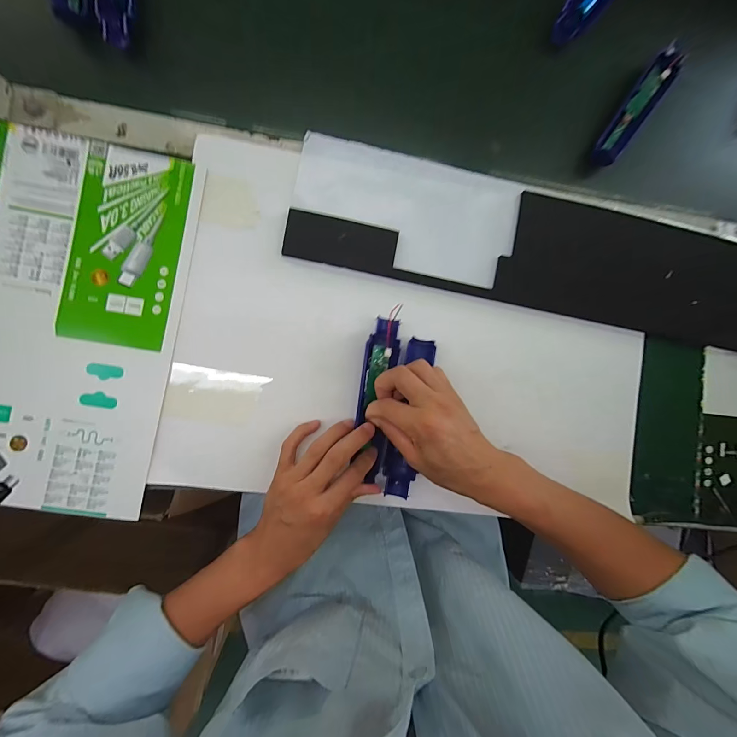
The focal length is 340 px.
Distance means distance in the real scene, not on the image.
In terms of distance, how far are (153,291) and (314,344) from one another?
0.173m

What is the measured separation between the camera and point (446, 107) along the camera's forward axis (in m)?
0.436

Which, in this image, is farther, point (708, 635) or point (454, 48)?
point (454, 48)

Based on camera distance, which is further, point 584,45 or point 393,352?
point 584,45

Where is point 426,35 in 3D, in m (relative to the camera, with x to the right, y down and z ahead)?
(0.073, -0.416, 0.420)

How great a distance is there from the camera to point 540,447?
0.390m

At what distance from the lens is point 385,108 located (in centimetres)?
46.4

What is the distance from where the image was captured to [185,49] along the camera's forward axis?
405 millimetres

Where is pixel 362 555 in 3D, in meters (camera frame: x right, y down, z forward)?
(-0.007, 0.222, 0.401)

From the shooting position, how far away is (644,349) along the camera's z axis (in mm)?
410

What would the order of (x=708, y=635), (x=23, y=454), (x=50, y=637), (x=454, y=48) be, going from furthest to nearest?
(x=50, y=637), (x=454, y=48), (x=23, y=454), (x=708, y=635)

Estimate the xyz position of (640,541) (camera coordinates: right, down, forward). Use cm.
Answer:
(24.8, 15.8, 30.7)

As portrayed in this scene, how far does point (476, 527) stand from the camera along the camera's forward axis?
499 mm

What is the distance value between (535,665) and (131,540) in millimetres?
642

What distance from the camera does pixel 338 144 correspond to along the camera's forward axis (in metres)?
0.379

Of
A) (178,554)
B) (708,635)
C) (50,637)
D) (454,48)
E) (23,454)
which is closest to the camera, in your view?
(708,635)

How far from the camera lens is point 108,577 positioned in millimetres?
555

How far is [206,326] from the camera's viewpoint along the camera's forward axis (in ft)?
1.151

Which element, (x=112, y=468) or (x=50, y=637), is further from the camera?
(x=50, y=637)

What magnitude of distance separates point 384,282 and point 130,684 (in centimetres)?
41.9

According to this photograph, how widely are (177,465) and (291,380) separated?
14.0 cm

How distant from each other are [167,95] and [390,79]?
0.281m

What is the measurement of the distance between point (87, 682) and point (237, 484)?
0.178m
